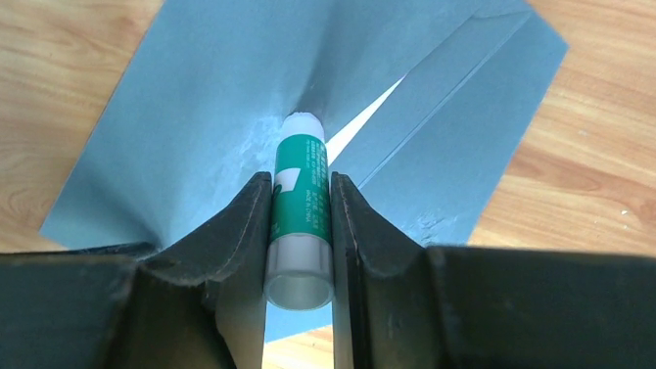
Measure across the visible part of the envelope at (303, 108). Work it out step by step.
Physical size ≈ 15.8 cm
Edge pixels: (150, 27), (484, 205)
Apparent size = √((484 - 150)² + (205 - 27)²) = 378 px
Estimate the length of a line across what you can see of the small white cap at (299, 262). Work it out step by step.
Physical size ≈ 2.0 cm
Edge pixels: (299, 233), (299, 309)
Apparent size = 309 - 233 = 76 px
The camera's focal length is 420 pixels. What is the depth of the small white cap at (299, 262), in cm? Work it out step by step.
Distance from the camera = focal length · physical size / apparent size = 420 · 2.0 / 76 = 11.1 cm
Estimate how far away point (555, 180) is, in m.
0.183
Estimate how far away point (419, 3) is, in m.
0.151
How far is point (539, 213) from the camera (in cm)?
19.2
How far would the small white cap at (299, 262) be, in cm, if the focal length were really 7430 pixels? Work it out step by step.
Distance from the camera = focal length · physical size / apparent size = 7430 · 2.0 / 76 = 195.5 cm
